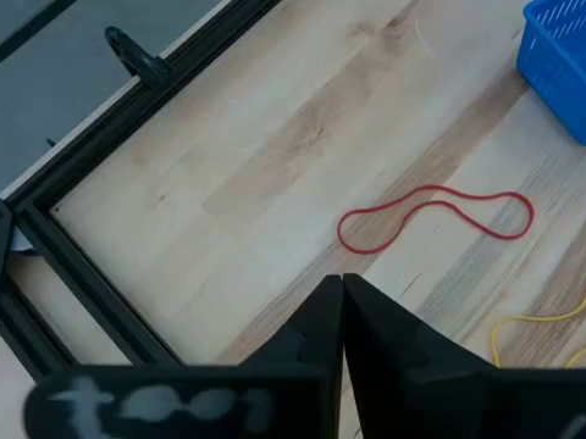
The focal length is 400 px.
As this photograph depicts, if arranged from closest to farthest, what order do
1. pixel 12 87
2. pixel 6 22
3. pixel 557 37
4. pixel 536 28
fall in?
pixel 536 28, pixel 557 37, pixel 12 87, pixel 6 22

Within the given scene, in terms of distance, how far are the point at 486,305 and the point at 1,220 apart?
1.195 ft

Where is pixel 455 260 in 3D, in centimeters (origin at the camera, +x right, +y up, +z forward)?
(11.8, -3.0, 28.1)

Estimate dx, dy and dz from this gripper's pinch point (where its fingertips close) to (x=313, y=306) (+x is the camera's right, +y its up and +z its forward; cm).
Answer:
(-1.0, 0.2, -2.6)

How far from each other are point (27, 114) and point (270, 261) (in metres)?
1.576

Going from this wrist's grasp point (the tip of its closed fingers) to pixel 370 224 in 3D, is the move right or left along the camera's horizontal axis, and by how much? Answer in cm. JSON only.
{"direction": "right", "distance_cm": 4.4}

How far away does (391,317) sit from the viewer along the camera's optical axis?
7.7 cm

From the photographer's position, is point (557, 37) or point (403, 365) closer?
point (403, 365)

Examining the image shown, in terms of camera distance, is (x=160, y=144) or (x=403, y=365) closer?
(x=403, y=365)

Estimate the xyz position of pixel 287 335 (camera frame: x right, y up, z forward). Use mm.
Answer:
(-1, -21, 70)

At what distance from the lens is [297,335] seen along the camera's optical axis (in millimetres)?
69

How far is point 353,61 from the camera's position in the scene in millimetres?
343

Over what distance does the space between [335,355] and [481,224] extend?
0.260 metres

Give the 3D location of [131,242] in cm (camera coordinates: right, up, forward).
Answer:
(-12.7, -1.8, 31.6)

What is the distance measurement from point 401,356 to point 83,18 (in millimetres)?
1914

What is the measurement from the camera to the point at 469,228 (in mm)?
287

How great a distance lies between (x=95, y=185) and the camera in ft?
1.098

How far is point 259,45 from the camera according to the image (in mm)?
360

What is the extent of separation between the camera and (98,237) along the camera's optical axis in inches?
12.63

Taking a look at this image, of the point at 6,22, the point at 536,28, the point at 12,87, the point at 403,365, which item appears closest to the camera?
the point at 403,365

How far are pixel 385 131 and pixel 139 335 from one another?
0.241 metres

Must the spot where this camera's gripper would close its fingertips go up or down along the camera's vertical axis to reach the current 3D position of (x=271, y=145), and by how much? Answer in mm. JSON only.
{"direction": "up", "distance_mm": 81}

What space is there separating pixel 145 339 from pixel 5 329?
0.101m

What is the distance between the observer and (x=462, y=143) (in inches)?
12.13

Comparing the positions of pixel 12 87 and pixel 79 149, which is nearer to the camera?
pixel 79 149

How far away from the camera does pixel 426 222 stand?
0.292 metres

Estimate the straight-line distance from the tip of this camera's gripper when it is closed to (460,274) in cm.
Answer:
20.0
